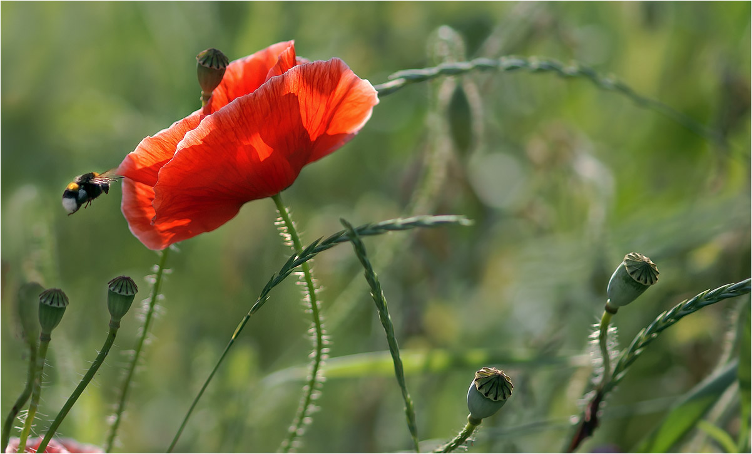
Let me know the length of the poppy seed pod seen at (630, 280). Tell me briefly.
Estimated 0.7 inches.

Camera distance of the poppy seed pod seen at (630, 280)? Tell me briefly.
10.7 inches, roughly.

